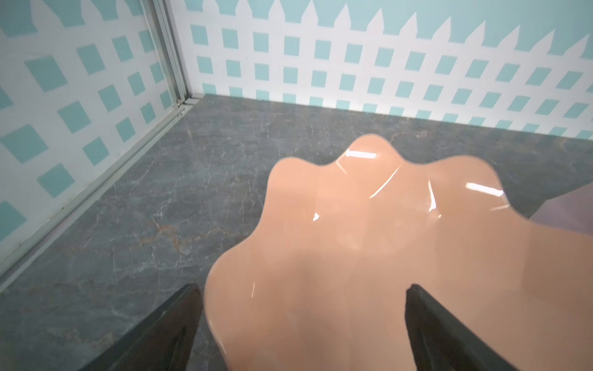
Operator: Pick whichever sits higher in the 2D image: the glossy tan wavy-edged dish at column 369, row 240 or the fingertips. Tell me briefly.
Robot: The glossy tan wavy-edged dish at column 369, row 240 is higher in the 2D image.
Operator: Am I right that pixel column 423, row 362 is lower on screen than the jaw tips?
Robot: Yes.
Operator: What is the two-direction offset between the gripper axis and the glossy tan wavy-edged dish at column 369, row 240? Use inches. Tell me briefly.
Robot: You'd move 2.8 in right and 2.1 in down.
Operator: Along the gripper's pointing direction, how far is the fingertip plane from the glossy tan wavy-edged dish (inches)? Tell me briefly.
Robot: Around 3.8 in forward.
